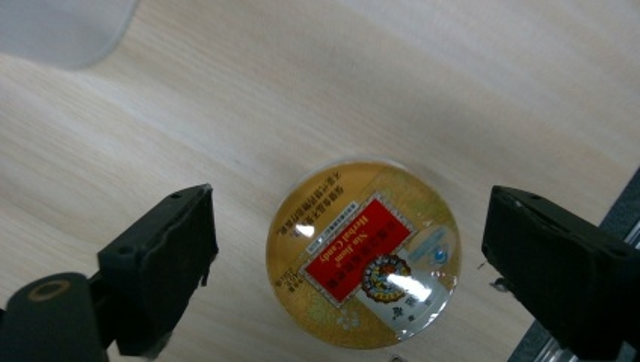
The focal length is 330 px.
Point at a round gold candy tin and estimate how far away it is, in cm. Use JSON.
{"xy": [363, 243], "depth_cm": 11.7}
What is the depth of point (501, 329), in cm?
14.2
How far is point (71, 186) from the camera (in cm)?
14.2
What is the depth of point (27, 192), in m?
0.143
